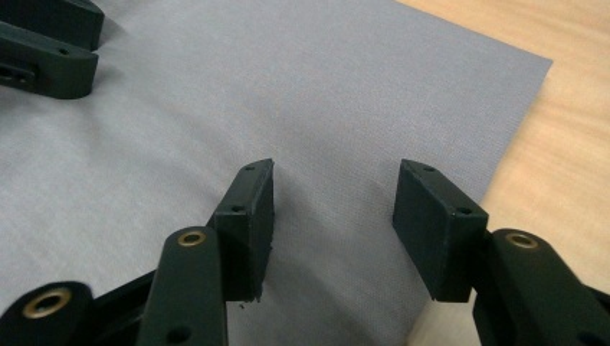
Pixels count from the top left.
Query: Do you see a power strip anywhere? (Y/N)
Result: N.
Query: Point to the table.
Result: x=568, y=130
Query: Are the camera and the point at x=169, y=78 less than 6 cm apart? (Y/N)
Result: N.
Query: What is the depth value of the point at x=305, y=36 (centimeters)?
Result: 15.7 cm.
